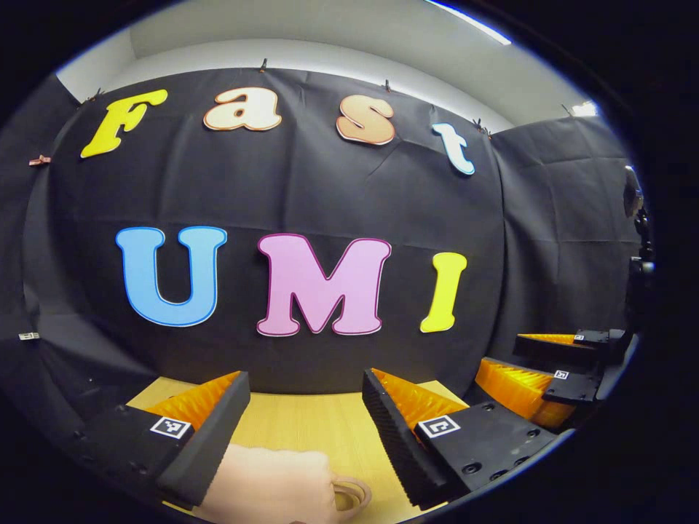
| the spot at [349, 257]/the spot at [456, 121] farther from lens | spot at [456, 121] |
| viewer distance to the spot at [247, 291] (cm) | 50 |
| the spot at [167, 143] distance from lens (cm) | 42 |
| viewer distance to the spot at [398, 142] (cm) | 59 |
| the spot at [395, 179] depth estimate (cm) | 60 |
| sensor-to-spot at [231, 144] distance (cm) | 46 |
| straight-line distance the spot at [167, 143] to the spot at [349, 257] (cm) | 63 |
| distance from the spot at [247, 291] to the spot at [456, 121] (cm) | 98 |
